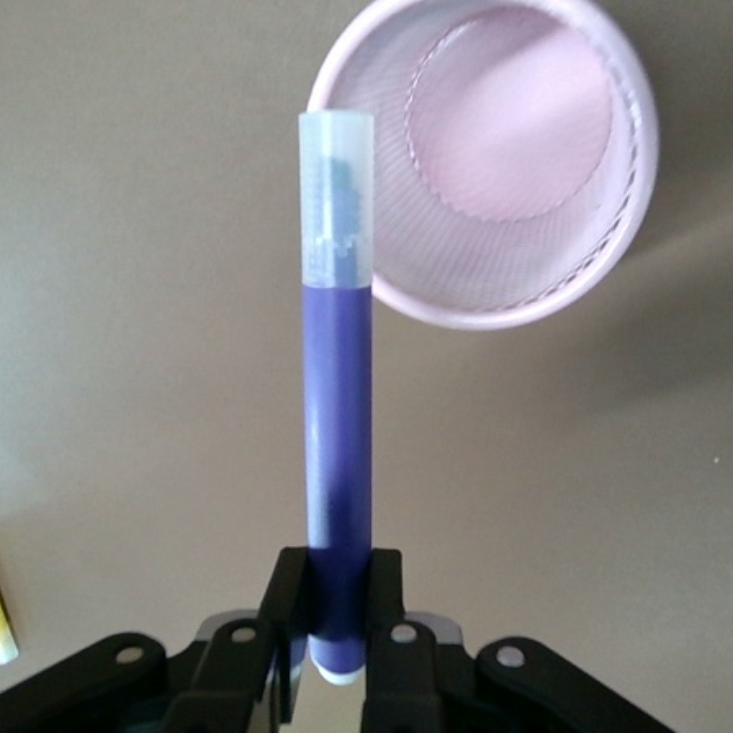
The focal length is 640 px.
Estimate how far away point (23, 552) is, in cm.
46.3
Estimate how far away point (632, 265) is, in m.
0.255
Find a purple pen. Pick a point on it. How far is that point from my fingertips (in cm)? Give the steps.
Where the fingertips would meet: at (338, 587), depth: about 16.4 cm
Purple pen: at (334, 136), depth: about 12.0 cm
Ahead = object depth - fingertip depth = 12.0 - 16.4 = -4.4 cm
Right of the fingertips: about 0.2 cm
Down from the fingertips: about -10.2 cm
Distance = sqrt(ahead^2 + right^2 + down^2) = sqrt((-4.4)^2 + 0.2^2 + (-10.2)^2) = 11.1 cm
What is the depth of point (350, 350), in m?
0.131
